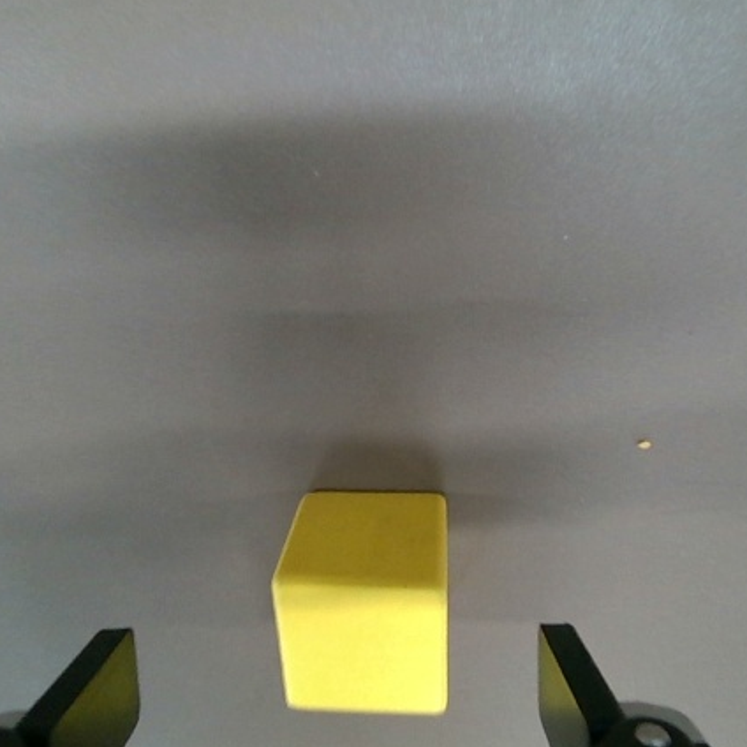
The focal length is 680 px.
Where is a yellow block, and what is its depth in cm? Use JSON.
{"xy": [362, 603], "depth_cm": 18.8}
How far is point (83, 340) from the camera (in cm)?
21.9
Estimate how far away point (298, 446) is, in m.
0.227
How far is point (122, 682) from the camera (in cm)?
14.2
